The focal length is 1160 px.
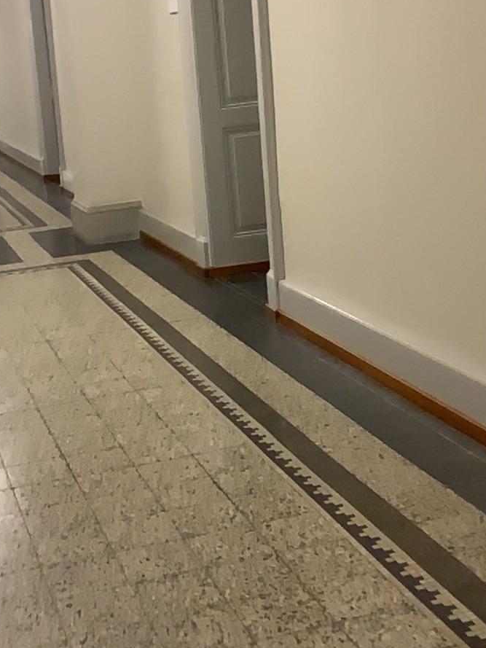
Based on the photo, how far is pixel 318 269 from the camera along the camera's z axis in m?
4.99

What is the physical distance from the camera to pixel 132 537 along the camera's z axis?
3309 mm

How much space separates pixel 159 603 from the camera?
2925 mm

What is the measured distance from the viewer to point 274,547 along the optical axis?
10.5ft

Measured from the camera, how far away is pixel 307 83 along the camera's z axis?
4762mm

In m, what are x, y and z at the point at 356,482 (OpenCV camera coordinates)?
(0.34, 0.47, 3.55)

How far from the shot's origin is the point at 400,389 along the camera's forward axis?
437 centimetres

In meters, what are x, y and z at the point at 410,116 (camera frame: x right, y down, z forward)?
(0.58, -0.72, 4.01)

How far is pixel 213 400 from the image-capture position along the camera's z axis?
4417 millimetres

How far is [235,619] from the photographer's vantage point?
9.28 ft

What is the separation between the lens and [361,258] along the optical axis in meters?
4.61
